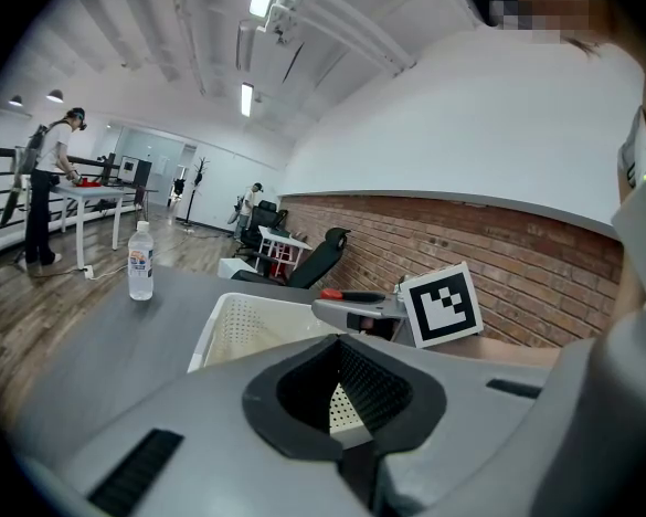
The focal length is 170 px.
Does the camera see point <412, 302> from a shorter distance than point <189, 178>? Return a boolean.
=> True
Depth estimate for point <188, 230>, please. Give it in metres. Answer in a sentence.
=> That's 3.35 m.
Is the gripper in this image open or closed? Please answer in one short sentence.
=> The gripper appears to be open.
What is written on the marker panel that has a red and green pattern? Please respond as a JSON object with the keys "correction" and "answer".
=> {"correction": "The pattern on the marker panel is black and white, not red and green.", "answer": "No writing is plainly visible on the panel; it shows a blocky square pattern."}
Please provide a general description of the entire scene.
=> The photo shows a bright indoor workspace with white upper walls, a brick lower wall and a wood-look floor, viewed past a grey device in the foreground. A clear plastic bottle and a pale perforated basket rest on a grey table. Farther back, there are office chairs and white tables, and a person wearing a headset stands at one of the tables on the left.
Could you estimate how far the box located at <207, 344> is from the camera? Give it in metres. Tell me briefly.
=> Estimated at 0.18 m.
Could you work out the distance between point <266, 165> and the box located at <207, 344>? Give it in metres. Tell me briefly.
=> approx 5.00 m
